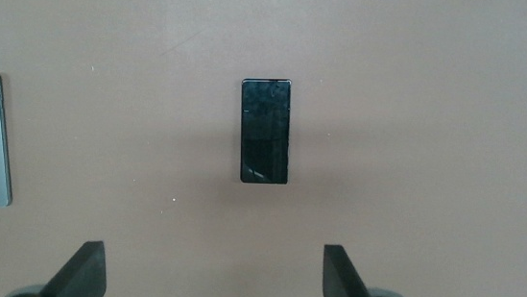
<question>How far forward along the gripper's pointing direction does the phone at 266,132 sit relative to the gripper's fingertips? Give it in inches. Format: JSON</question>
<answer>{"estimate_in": 15.5}</answer>
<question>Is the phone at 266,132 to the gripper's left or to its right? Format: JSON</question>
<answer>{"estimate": "right"}</answer>
